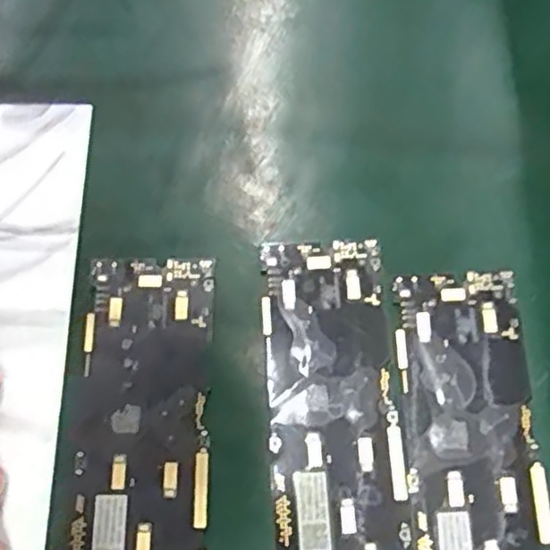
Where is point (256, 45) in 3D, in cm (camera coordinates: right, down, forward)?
(-1.1, -13.7, 40.2)

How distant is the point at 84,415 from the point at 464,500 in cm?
13.2

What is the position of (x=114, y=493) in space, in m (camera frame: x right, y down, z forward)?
(-0.053, 0.073, 0.220)

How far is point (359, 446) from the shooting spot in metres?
0.224

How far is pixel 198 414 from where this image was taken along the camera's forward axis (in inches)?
9.03

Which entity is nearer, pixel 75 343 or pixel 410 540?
pixel 410 540

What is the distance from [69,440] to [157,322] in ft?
0.164

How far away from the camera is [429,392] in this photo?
0.230 metres

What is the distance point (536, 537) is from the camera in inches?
8.30

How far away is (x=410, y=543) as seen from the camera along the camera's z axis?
21.3 centimetres

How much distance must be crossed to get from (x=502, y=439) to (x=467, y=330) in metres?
0.040

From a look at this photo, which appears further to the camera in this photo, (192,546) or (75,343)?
(75,343)

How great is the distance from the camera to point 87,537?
0.707 ft

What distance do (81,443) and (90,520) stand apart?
1.01 inches

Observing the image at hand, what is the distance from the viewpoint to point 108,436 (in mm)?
227

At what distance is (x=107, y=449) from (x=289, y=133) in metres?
0.243

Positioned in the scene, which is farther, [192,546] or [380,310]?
[380,310]

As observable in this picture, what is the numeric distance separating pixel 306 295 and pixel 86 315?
8.0 cm

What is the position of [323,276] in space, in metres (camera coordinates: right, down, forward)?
(0.018, 0.001, 0.246)

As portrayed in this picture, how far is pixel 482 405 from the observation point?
227mm

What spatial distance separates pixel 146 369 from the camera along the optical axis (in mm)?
234
